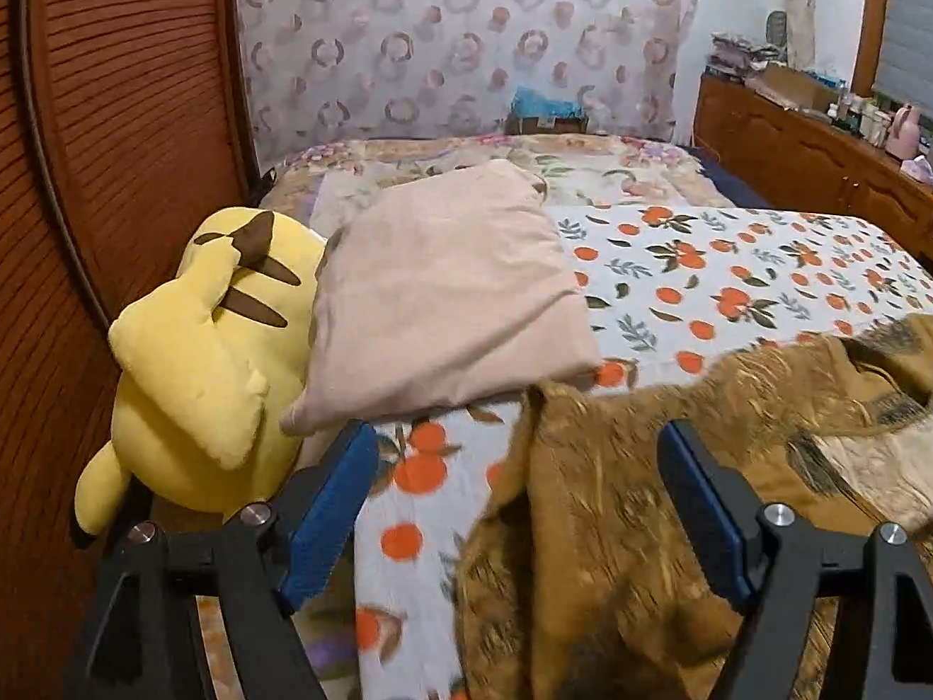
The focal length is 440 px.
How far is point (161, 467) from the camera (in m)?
0.288
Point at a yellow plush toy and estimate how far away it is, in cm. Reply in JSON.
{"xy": [202, 364], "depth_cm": 31.0}
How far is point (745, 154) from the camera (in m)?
1.764
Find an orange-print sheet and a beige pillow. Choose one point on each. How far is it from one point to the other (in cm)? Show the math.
Orange-print sheet: pixel (726, 279), depth ≈ 33.4 cm
Beige pillow: pixel (443, 294), depth ≈ 26.0 cm
Offset in the image plane ≈ 21.8 cm
Depth offset = 33.4 − 26.0 = 7.4 cm
Distance = √(offset in the image plane² + depth offset²) = √(21.8² + 7.4²) = 23.0 cm
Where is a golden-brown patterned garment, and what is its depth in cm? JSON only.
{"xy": [776, 478], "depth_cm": 17.4}
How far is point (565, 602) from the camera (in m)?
0.132
